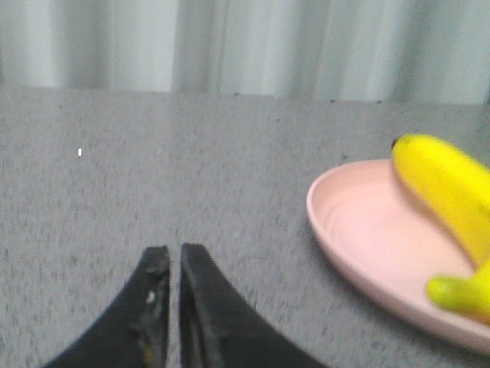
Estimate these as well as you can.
In image coordinates, the gripper lies on the following side of the pink plate at (x=378, y=234): left.
The gripper backs away from the banana at (x=444, y=177) by moving to the left.
The vertical direction in the picture that takes the banana at (x=444, y=177) to the pink plate at (x=378, y=234) is down.
